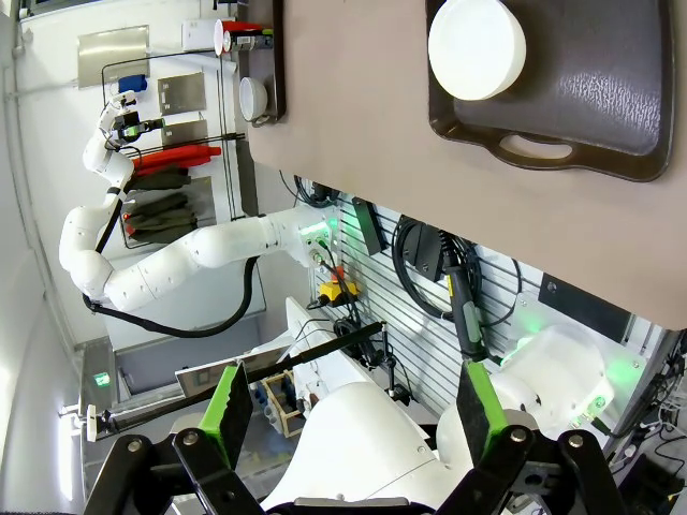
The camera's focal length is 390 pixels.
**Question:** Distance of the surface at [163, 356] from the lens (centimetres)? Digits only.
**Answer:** 483

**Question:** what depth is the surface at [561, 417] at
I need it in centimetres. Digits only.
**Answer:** 42

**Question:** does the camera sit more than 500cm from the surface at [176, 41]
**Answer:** No.

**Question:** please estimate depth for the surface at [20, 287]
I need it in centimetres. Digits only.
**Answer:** 288

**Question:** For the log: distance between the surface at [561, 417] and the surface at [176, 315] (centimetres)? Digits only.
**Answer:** 482

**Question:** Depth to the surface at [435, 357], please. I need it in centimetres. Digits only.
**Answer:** 86

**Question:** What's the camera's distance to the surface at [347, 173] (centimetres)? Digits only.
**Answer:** 69

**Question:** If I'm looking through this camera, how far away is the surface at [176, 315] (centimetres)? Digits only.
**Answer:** 455

